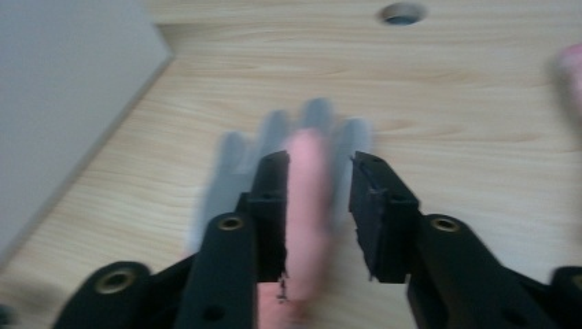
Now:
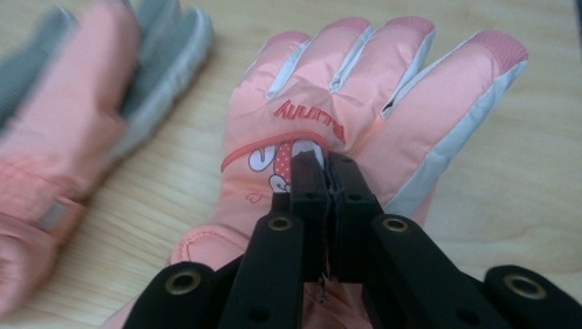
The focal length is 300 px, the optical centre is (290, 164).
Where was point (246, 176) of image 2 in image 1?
hidden
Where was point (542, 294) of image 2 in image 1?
on the gripper
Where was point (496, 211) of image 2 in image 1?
out of view
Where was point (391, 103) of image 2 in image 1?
out of view
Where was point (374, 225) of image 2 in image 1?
on the gripper
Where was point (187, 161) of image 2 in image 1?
hidden
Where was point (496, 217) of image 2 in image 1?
out of view
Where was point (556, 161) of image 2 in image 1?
out of view
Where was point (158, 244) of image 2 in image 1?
out of view
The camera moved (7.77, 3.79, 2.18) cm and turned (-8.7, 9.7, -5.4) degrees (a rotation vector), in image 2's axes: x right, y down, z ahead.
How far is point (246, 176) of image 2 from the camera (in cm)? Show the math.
Same point in image 1: hidden, so can't triangulate
Depth ≈ 12.9 cm
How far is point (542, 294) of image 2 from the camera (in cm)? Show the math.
Same point in image 1: it moves with the camera, so can't triangulate
Depth ≈ 5.2 cm
